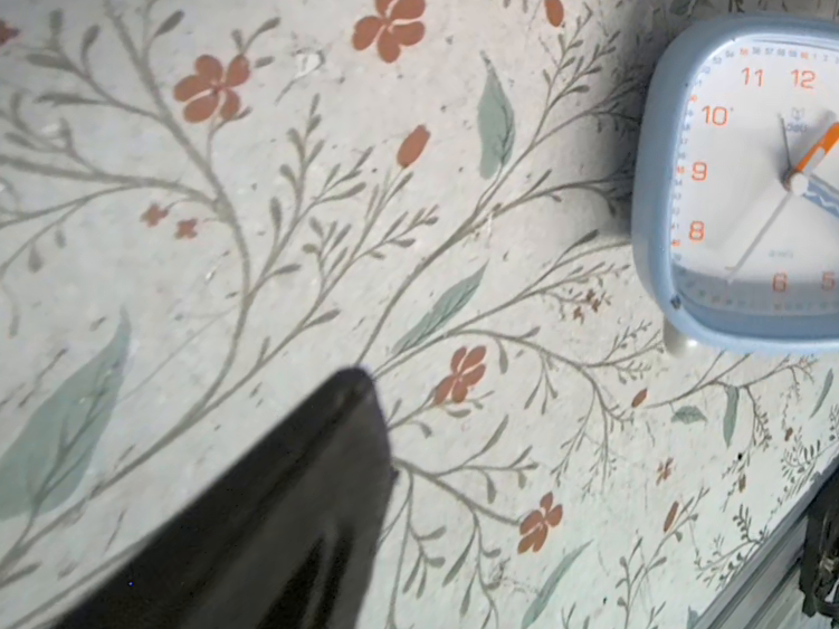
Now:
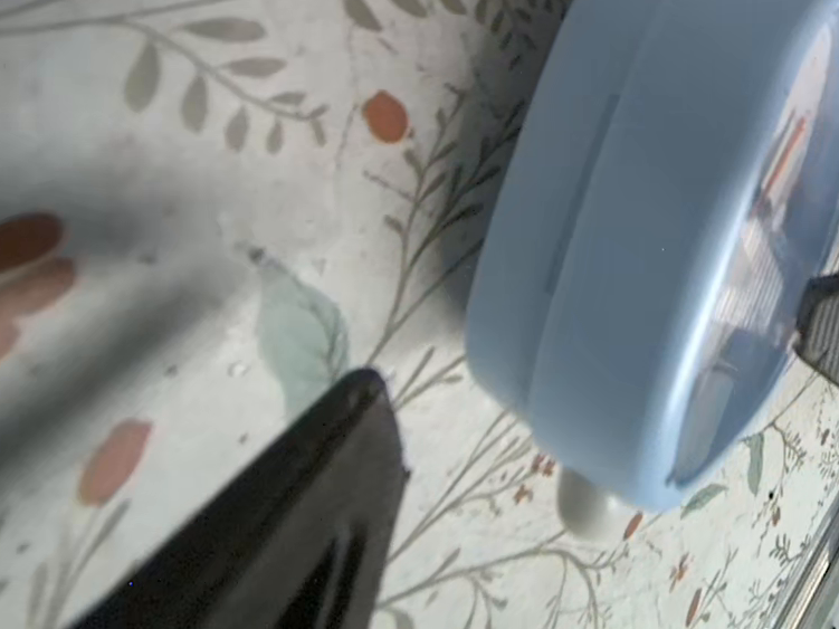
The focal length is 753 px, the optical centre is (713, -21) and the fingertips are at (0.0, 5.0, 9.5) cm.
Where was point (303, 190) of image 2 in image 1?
[512, 35]
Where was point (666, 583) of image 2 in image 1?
[654, 473]
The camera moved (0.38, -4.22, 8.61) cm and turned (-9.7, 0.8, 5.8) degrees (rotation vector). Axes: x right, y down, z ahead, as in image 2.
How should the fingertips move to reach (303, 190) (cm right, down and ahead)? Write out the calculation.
Same point in image 1: (512, 35)
Lens distortion: small
With the camera's turn undone = (512, 35) rotated by (9.7, -0.8, -5.8) degrees = (501, -72)
Shift in y = -72 - 190 = -262 px
Pixels from centre = -72 - (-21) = -51 px
Depth = (focal length · move down - pixels from centre · move ahead) / shift = (753 · (-4.22) - (-51) · 8.61) / (-262) = (-3177.66 - (-439.11)) / (-262) = -2738.55 / (-262) = 10.5 cm
Right of the camera = (x - centre x) · depth / focal length = (303 - 713) · 10.5 / 753 = -5.7 cm
Down from the camera = (y - centre y) · depth / focal length = (190 - (-21)) · 10.5 / 753 = 2.9 cm
From the fingertips = (right, down, depth) - fingertips = (-5.7, 2.9, 10.5) - (0.0, 5.0, 9.5) = (-5.7, -2.1, 1.0) cm
Between the fingers? no
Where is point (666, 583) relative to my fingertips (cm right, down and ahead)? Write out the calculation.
Same point in image 1: (654, 473)
Lens distortion: small
With the camera's turn undone = (654, 473) rotated by (9.7, -0.8, -5.8) degrees = (689, 311)
Shift in y = 311 - 583 = -272 px
Pixels from centre = 311 - (-21) = 332 px
Depth = (focal length · move down - pixels from centre · move ahead) / shift = (753 · (-4.22) - 332 · 8.61) / (-272) = (-3177.66 - 2858.52) / (-272) = -6036.18 / (-272) = 22.2 cm
Right of the camera ≈ -1.4 cm
Down from the camera ≈ 16.7 cm
From the fingertips = (right, down, depth) - fingertips = (-1.4, 16.7, 22.2) - (0.0, 5.0, 9.5) = (-1.4, 11.7, 12.7) cm
Between the fingers? no
